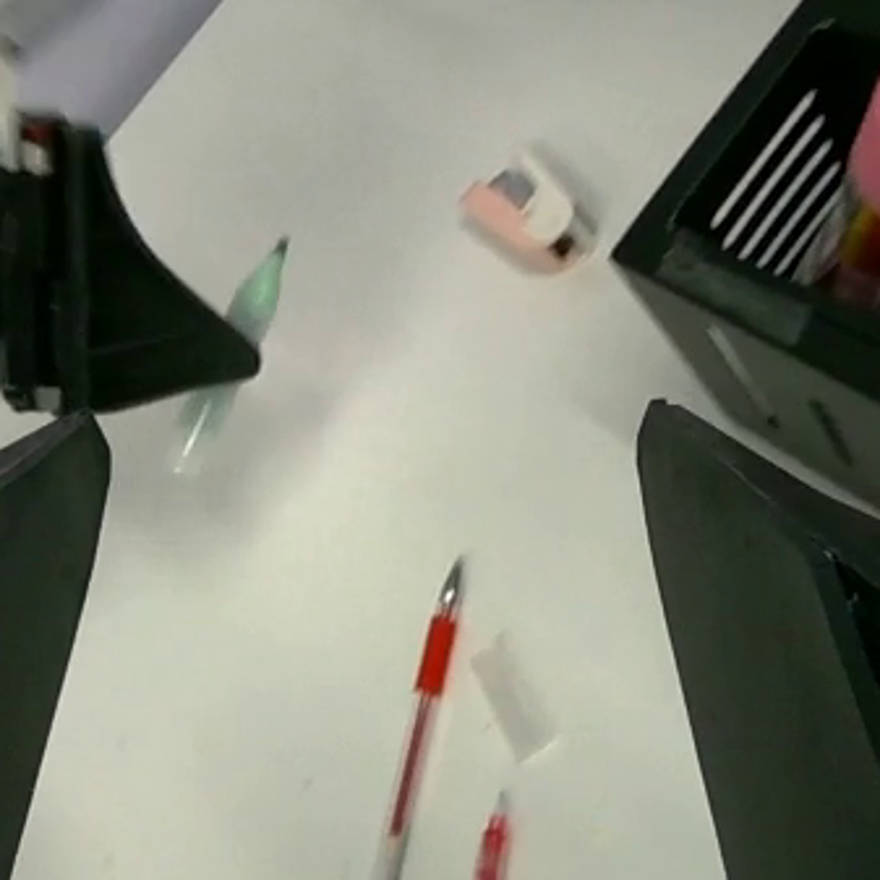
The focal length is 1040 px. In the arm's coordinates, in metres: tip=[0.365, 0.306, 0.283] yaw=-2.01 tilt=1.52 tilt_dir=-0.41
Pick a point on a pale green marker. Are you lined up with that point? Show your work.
Pale green marker: at (254, 304)
Going straight down, the gripper lands at: (779, 771)
Offset right in the image: about -0.148 m
Offset up in the image: about 0.174 m
Image right, in the arm's axes = (cos(yaw), sin(yaw)) = (cos(-2.01), sin(-2.01)) = (-0.425, -0.905)
Image up, in the arm's axes = (-sin(yaw), cos(yaw)) = (0.905, -0.425)
Move = offset right * image right + offset up * image up = -0.148 * (-0.425, -0.905) + 0.174 * (0.905, -0.425) = (0.220, 0.060) m
Goal = tip + move = (0.365, 0.306) + (0.220, 0.060) = (0.585, 0.366) m
Distance to move = sqrt(0.220^2 + 0.060^2) = 0.228 m
Lined up (within 0.02 m)? 0.228 >= 0.02, so no
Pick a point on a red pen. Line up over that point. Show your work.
Red pen: at (445, 622)
Going straight down, the gripper lands at: (779, 771)
Offset right in the image: about -0.114 m
Offset up in the image: about 0.067 m
Image right, in the arm's axes = (cos(yaw), sin(yaw)) = (cos(-2.01), sin(-2.01)) = (-0.425, -0.905)
Image up, in the arm's axes = (-sin(yaw), cos(yaw)) = (0.905, -0.425)
Move = offset right * image right + offset up * image up = -0.114 * (-0.425, -0.905) + 0.067 * (0.905, -0.425) = (0.109, 0.075) m
Goal = tip + move = (0.365, 0.306) + (0.109, 0.075) = (0.474, 0.381) m
Distance to move = sqrt(0.109^2 + 0.075^2) = 0.132 m
Lined up before moving (within 0.02 m)? 0.132 >= 0.02, so no
